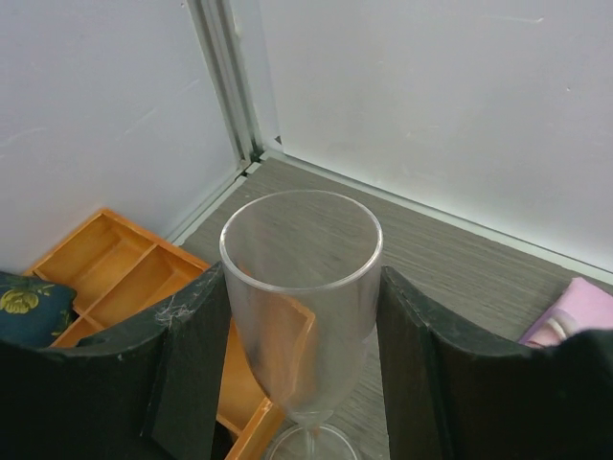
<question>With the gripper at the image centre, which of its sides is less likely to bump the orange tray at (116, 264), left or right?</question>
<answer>Right.</answer>
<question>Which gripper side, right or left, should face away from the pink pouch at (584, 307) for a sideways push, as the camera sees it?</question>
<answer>Left.</answer>
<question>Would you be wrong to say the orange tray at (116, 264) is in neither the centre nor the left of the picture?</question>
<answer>Yes.</answer>
